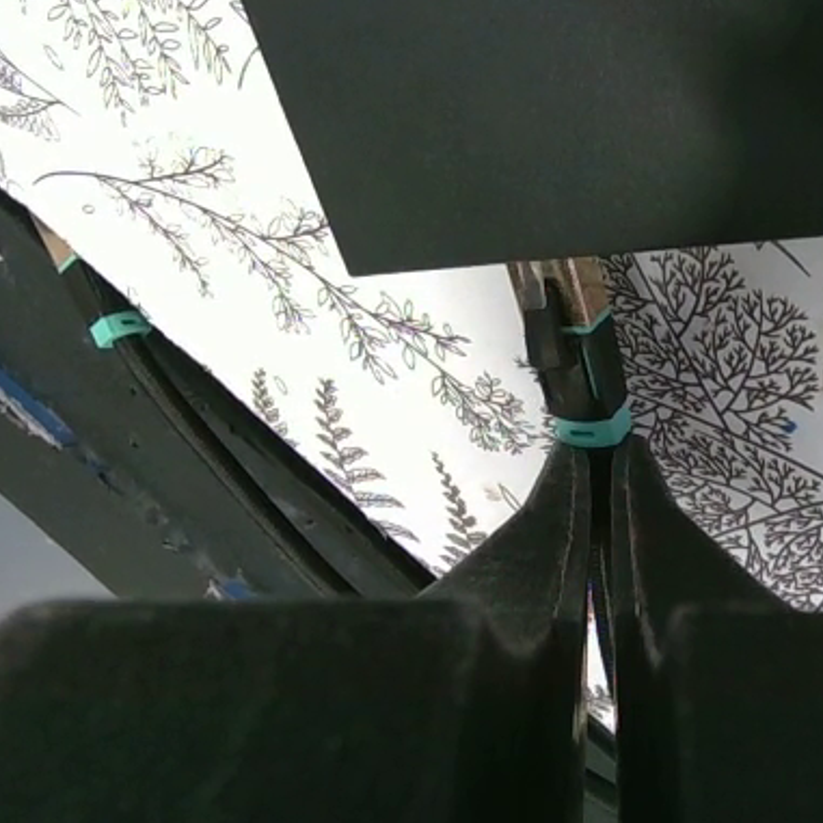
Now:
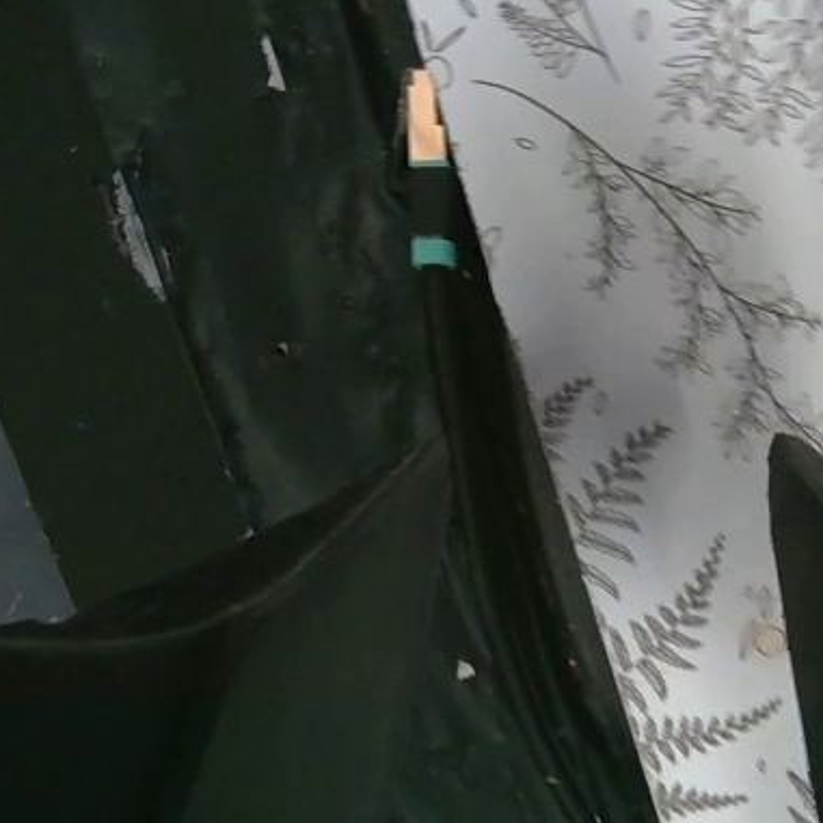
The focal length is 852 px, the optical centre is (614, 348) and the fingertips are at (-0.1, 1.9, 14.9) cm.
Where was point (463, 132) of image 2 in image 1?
[60, 226]
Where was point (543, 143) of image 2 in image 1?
[94, 201]
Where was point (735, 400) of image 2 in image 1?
[346, 329]
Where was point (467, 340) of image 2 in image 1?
[169, 381]
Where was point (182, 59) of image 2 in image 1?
out of view
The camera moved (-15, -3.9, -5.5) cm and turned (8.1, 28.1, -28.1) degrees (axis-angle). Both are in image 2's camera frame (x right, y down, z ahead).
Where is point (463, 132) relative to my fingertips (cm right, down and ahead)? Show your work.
Same point in image 1: (60, 226)
Lens distortion: small
Corrected for the turn = (60, 226) rotated by (-8.1, -28.1, 28.1) degrees = (-619, -219)
Disparity in x = -619 - 463 = -1082 px
Pixels from centre = -619 - 614 = -1233 px
Depth = (focal length * move right - pixels from centre * move ahead) / disparity = (852 * (-15) - (-1233) * (-5.5)) / (-1082) = (-12780 - 6781.5) / (-1082) = -19561.5 / (-1082) = 18.1 cm
Right of the camera = (x - centre x) * depth / focal length = (463 - 614) * 18.1 / 852 = -3.2 cm
Down from the camera = (y - centre y) * depth / focal length = (132 - 348) * 18.1 / 852 = -4.6 cm
Offset = (right, down, depth) - fingertips = (-3.2, -4.6, 18.1) - (-0.1, 1.9, 14.9) = (-3.1, -6.5, 3.2) cm
Would the fingertips close on that exact spot? no
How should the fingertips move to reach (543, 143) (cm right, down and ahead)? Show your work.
Same point in image 1: (94, 201)
Lens distortion: small
Corrected for the turn = (94, 201) rotated by (-8.1, -28.1, 28.1) degrees = (-519, -207)
Disparity in x = -519 - 543 = -1062 px
Pixels from centre = -519 - 614 = -1133 px
Depth = (focal length * move right - pixels from centre * move ahead) / disparity = (852 * (-15) - (-1133) * (-5.5)) / (-1062) = (-12780 - 6231.5) / (-1062) = -19011.5 / (-1062) = 17.9 cm
Right of the camera = (x - centre x) * depth / focal length = (543 - 614) * 17.9 / 852 = -1.5 cm
Down from the camera = (y - centre y) * depth / focal length = (143 - 348) * 17.9 / 852 = -4.3 cm
Offset = (right, down, depth) - fingertips = (-1.5, -4.3, 17.9) - (-0.1, 1.9, 14.9) = (-1.4, -6.2, 3.0) cm
Would the fingertips close on that exact spot? no
